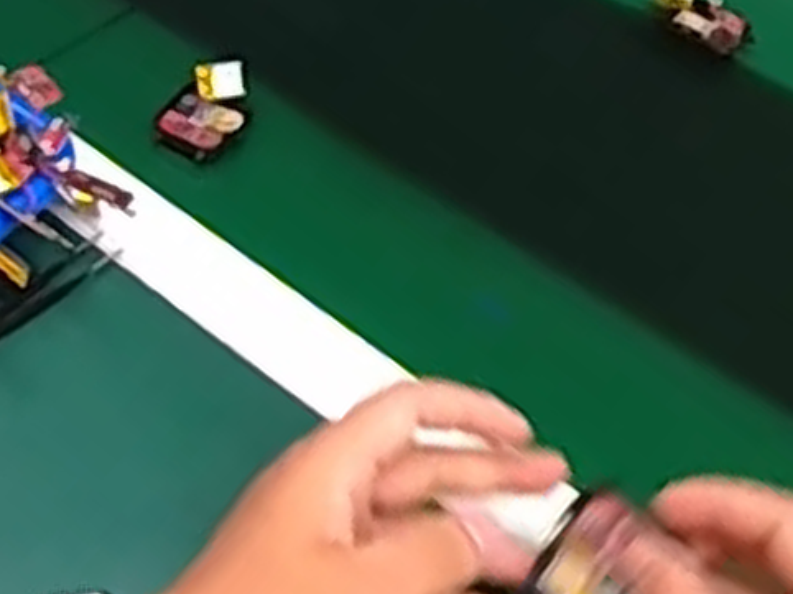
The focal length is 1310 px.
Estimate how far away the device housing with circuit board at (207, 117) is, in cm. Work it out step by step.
Edge pixels: (203, 62), (203, 163)
True span ≈ 4.9 cm
Span in pixels = 163 - 62 = 101 px
Distance = focal length · true span / span in pixels = 1310 · 4.9 / 101 = 63.6 cm
